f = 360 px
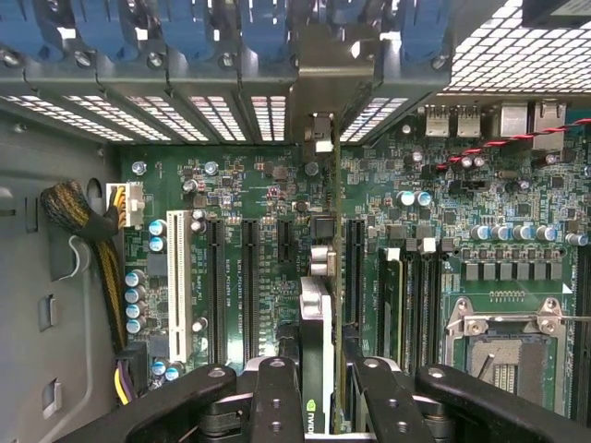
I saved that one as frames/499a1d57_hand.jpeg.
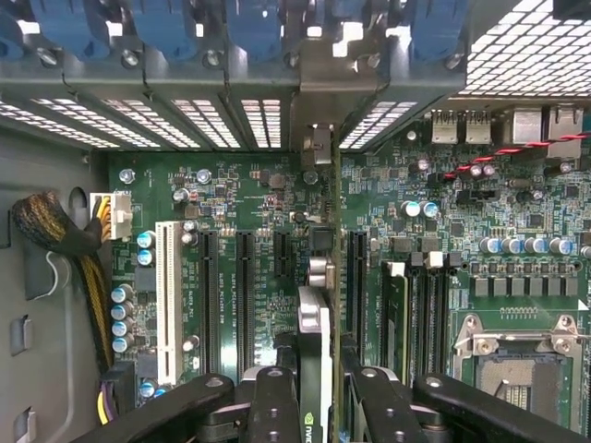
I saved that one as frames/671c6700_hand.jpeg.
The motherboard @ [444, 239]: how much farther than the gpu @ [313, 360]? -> Roughly 7.8 cm
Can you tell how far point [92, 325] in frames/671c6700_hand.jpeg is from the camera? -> Roughly 19.2 cm
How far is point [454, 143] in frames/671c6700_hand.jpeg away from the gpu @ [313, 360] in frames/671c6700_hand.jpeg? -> Roughly 13.4 cm
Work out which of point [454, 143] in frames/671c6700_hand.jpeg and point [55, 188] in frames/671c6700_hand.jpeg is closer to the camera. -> Point [55, 188] in frames/671c6700_hand.jpeg
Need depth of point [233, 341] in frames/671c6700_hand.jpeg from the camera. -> Roughly 20.3 cm
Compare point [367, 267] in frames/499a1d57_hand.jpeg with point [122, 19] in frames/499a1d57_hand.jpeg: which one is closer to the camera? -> Point [122, 19] in frames/499a1d57_hand.jpeg
